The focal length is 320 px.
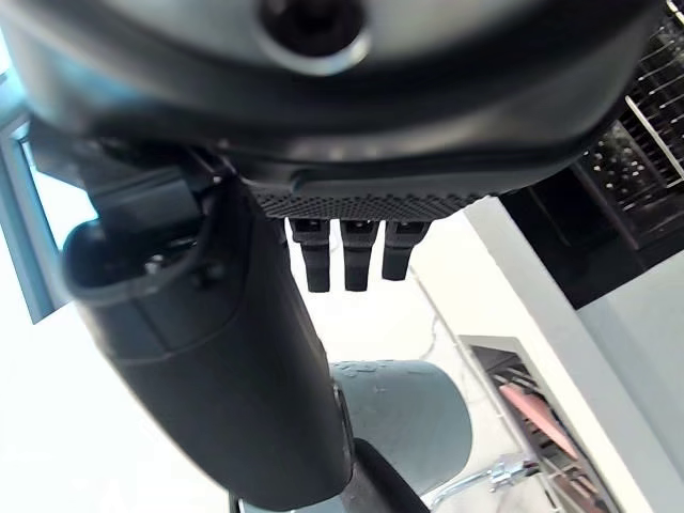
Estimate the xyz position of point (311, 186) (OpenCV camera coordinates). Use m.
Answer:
(-0.005, -0.015, 0.058)

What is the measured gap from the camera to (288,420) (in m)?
0.066

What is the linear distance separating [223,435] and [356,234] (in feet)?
0.325

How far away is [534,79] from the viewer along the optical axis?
0.044 meters

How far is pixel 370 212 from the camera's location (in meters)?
0.081

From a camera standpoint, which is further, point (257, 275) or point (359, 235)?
point (359, 235)

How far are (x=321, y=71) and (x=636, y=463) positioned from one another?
1.268 ft

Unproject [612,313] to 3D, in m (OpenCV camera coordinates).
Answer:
(0.266, 0.043, 0.313)

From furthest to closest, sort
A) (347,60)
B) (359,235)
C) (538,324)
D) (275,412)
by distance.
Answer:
(538,324) > (359,235) > (275,412) > (347,60)

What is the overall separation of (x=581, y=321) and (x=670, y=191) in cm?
17.5

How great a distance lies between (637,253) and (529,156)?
0.375m

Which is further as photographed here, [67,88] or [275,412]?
[275,412]

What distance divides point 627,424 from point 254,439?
0.347 m

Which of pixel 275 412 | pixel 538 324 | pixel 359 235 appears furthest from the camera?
pixel 538 324

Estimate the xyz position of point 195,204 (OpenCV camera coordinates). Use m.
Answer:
(-0.022, -0.010, 0.049)

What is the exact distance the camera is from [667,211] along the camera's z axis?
0.330 meters

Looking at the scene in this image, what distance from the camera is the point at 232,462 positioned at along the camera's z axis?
65 millimetres

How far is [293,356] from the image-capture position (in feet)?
0.209

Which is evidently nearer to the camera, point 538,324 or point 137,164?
point 137,164

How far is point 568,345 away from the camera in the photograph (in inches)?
11.25

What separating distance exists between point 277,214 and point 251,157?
0.030 m

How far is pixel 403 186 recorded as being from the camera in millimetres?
58

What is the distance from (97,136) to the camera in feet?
0.151
